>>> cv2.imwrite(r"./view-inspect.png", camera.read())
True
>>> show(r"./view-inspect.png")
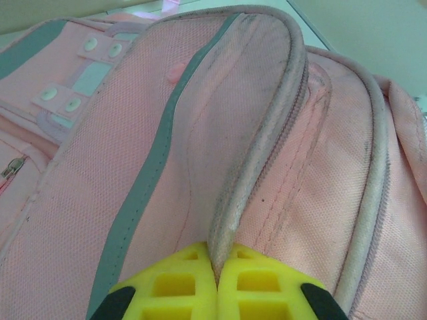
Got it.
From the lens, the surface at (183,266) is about 7.4 centimeters away.
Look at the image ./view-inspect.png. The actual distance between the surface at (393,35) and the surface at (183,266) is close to 58.8 centimeters.
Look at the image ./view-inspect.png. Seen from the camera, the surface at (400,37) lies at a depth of 47.2 centimeters.
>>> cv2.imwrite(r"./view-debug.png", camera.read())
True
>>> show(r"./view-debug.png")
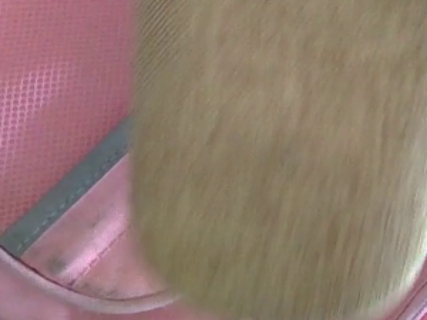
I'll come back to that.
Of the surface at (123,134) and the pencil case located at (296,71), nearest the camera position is the pencil case located at (296,71).
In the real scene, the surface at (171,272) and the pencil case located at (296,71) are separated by 3.7 centimeters, point to point.
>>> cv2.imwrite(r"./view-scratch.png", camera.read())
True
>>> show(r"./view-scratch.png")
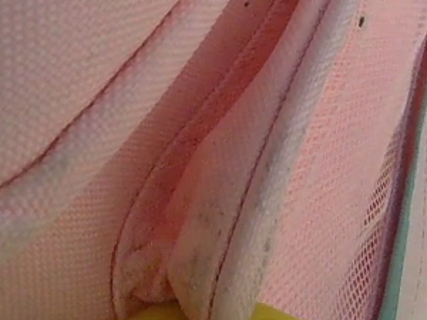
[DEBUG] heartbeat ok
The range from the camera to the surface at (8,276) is 6.9 centimeters.
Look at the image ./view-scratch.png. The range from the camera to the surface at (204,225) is 7.9 centimeters.
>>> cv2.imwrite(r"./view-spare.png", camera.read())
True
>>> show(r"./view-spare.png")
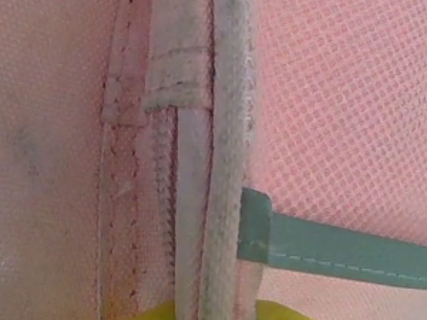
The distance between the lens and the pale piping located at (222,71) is 8.1 centimeters.
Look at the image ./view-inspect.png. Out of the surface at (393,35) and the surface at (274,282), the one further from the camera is the surface at (393,35).
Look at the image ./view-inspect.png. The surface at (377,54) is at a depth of 51.2 centimeters.
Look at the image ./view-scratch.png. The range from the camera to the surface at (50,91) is 6.2 centimeters.
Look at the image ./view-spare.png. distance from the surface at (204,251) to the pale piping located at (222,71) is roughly 2.6 centimeters
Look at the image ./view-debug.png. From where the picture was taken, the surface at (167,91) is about 8.8 centimeters away.
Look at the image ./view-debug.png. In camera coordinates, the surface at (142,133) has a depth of 9.0 centimeters.
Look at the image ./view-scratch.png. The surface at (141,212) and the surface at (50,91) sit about 2.8 centimeters from each other.
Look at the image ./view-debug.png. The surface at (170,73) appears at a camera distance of 8.7 centimeters.
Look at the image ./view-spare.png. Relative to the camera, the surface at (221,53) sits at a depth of 8.1 centimeters.
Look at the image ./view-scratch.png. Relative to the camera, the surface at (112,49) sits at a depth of 6.8 centimeters.
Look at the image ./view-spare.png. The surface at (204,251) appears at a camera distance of 8.0 centimeters.
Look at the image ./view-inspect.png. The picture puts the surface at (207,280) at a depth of 6.7 centimeters.
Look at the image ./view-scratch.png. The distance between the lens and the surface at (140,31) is 7.0 centimeters.
